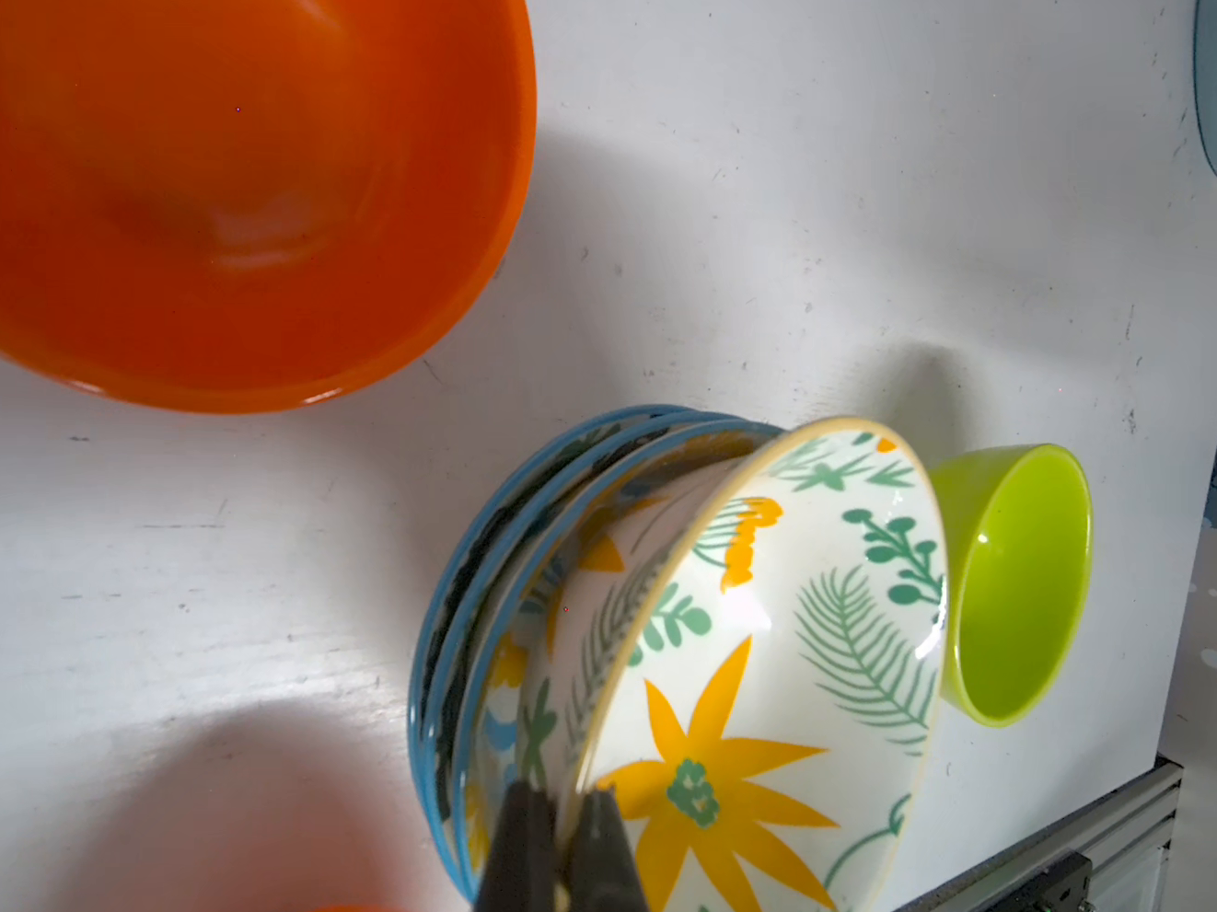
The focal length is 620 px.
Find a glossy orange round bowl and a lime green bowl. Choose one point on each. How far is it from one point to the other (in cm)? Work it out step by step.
Glossy orange round bowl: at (174, 148), depth ≈ 13.1 cm
Lime green bowl: at (1021, 620), depth ≈ 28.8 cm
Gap across the image ≈ 32.2 cm
Depth gap = 28.8 - 13.1 = 15.7 cm
Distance = sqrt(gap across the image^2 + depth gap^2) = sqrt(32.2^2 + 15.7^2) = 35.8 cm
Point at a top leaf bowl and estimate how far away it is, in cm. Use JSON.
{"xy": [733, 674], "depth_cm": 17.1}
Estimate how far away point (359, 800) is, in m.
0.182
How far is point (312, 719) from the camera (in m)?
0.172
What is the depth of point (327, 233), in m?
0.141
